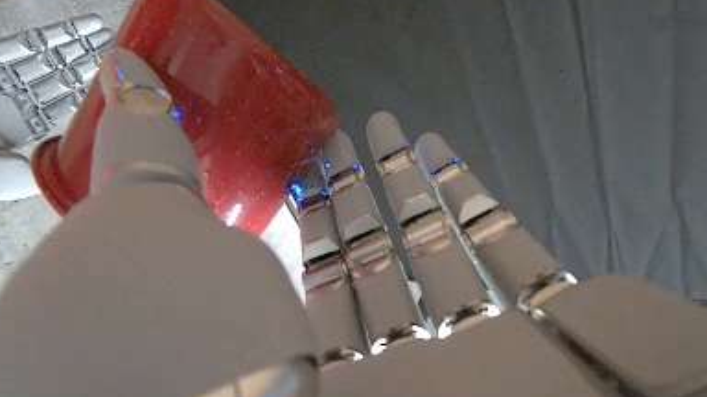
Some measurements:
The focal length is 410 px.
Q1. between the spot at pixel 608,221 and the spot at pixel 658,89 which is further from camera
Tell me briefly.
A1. It's the spot at pixel 608,221.

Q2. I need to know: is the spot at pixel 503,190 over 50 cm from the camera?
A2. yes

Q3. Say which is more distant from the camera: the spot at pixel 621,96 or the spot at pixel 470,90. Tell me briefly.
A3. It's the spot at pixel 470,90.

